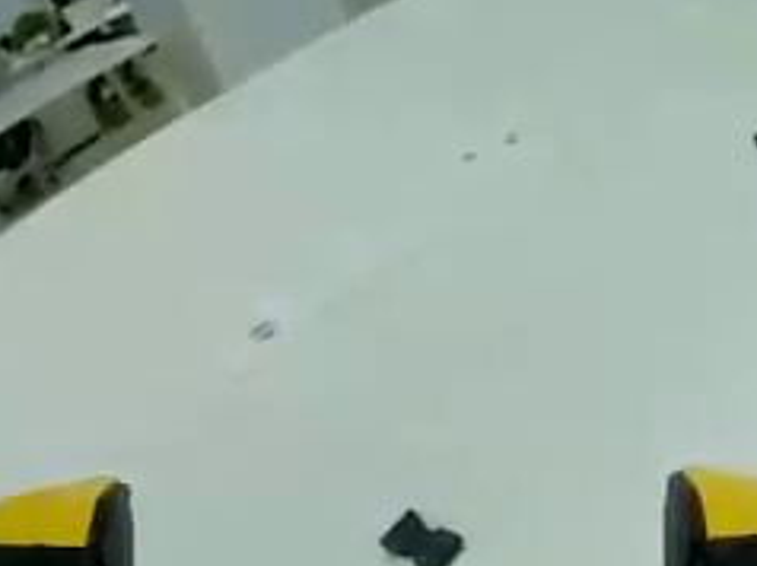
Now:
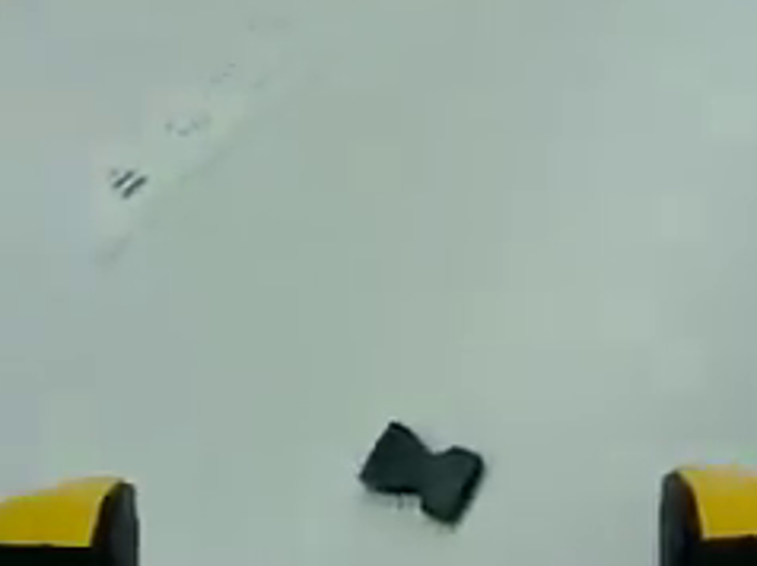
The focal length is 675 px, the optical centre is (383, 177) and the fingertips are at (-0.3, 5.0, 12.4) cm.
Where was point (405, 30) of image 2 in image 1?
[486, 214]
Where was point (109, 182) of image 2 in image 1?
[246, 330]
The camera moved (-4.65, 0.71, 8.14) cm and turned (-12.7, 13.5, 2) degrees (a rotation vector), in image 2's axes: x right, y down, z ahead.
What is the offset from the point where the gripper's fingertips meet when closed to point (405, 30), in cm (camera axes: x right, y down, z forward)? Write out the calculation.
In image 1: (486, 214)
Lens distortion: small
Corrected for the turn = (486, 214) rotated by (12.7, -13.5, -2) degrees = (324, 62)
Parallax in x = 324 − 405 = -81 px
Pixels from centre = 324 − 383 = -59 px
Depth = (focal length × move right − pixels from centre × move ahead) / parallax = (675 × (-4.65) − (-59) × 8.14) / (-81) = (-3138.75 − (-480.26)) / (-81) = -2658.49 / (-81) = 32.8 cm
Right of the camera ≈ 1.1 cm
Down from the camera ≈ -7.3 cm
From the fingertips = (right, down, depth) − fingertips = (1.1, -7.3, 32.8) − (-0.3, 5.0, 12.4) = (1.4, -12.3, 20.4) cm
Between the fingers? no
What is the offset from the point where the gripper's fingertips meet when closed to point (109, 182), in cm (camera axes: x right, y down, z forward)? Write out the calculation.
In image 1: (246, 330)
Lens distortion: too large to triangulate
Estimated depth ≈ 29.3 cm
Right of the camera ≈ -12.6 cm
Down from the camera ≈ 0.2 cm
From the fingertips = (right, down, depth) − fingertips = (-12.6, 0.2, 29.3) − (-0.3, 5.0, 12.4) = (-12.3, -4.8, 16.9) cm
Between the fingers? no
